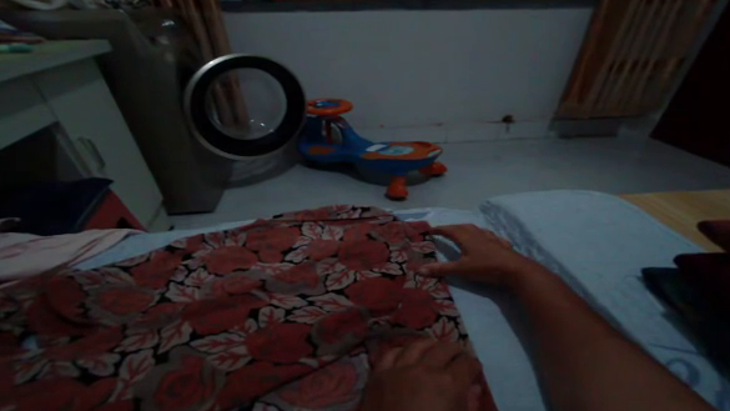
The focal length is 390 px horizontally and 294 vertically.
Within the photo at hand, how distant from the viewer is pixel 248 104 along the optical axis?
168.7cm

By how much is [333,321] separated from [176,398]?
154 mm

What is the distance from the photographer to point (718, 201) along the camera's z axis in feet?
1.922

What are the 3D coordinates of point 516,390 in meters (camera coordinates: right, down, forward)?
(0.128, 0.208, 0.320)

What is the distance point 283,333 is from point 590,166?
2040 mm

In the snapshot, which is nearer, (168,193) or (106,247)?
(106,247)

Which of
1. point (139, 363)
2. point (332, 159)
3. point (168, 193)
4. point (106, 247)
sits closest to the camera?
point (139, 363)

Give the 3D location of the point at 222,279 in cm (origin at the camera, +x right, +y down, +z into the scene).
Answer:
(-16.9, 11.8, 45.7)

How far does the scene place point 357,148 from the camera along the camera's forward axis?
5.803 ft

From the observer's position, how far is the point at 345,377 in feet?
1.095

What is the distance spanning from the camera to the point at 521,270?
39.0cm

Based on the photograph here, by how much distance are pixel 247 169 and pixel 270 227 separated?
1509 mm

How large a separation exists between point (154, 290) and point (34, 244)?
0.724ft

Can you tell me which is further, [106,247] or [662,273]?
[106,247]

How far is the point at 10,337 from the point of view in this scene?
1.182 ft

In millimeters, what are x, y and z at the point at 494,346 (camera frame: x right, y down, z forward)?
(123, 178, 362)

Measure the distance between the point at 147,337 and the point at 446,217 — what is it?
0.427 metres

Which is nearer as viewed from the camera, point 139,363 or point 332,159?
point 139,363

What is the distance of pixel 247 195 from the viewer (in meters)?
1.795

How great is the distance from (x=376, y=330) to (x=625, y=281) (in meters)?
0.282

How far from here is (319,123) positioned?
196.1cm

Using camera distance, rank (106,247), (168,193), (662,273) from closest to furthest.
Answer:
1. (662,273)
2. (106,247)
3. (168,193)

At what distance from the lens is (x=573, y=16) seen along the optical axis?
1.916 m
